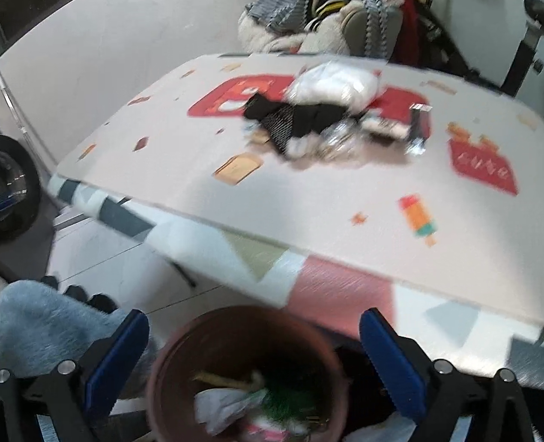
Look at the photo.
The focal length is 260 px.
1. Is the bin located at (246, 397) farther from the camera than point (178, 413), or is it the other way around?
bin located at (246, 397)
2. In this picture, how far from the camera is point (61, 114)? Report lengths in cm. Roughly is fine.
89
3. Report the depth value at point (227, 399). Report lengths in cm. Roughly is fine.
34
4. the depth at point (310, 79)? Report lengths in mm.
304
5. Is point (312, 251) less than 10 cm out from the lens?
no
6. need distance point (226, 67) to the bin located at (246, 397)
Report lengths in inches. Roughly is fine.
28
